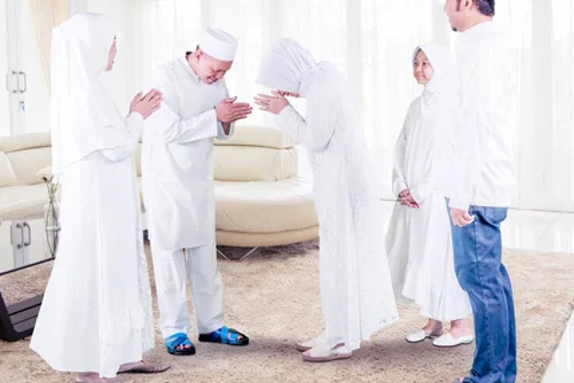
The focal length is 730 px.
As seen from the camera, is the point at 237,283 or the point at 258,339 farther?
the point at 237,283

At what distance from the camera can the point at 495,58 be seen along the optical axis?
2390 millimetres

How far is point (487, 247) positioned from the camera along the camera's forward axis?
247cm

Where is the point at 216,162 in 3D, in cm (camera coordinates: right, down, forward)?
(-57, -23, 581)

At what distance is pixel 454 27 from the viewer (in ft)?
8.38

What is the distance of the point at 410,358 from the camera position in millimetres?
3093

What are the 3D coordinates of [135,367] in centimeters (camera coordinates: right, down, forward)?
(-61, 71, 295)

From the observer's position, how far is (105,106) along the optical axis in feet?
8.85

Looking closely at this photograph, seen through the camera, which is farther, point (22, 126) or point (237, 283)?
point (22, 126)

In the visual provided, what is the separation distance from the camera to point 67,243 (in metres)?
2.69

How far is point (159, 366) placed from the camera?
9.79 feet

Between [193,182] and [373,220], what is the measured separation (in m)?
0.80

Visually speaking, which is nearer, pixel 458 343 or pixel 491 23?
pixel 491 23

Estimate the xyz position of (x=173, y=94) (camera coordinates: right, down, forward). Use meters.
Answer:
(-0.49, -0.42, 3.13)

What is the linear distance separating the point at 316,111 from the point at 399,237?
2.71 ft

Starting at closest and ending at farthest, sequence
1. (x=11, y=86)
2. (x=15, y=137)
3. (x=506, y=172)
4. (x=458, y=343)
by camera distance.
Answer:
1. (x=506, y=172)
2. (x=458, y=343)
3. (x=15, y=137)
4. (x=11, y=86)

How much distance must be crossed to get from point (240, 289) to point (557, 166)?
3447 millimetres

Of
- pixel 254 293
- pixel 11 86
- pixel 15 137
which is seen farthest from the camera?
pixel 11 86

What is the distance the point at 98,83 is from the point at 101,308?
32.7 inches

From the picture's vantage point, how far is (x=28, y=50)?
24.4ft

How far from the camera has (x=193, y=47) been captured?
26.9ft

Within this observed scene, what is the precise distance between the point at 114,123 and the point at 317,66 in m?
0.87

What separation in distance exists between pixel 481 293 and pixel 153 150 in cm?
148
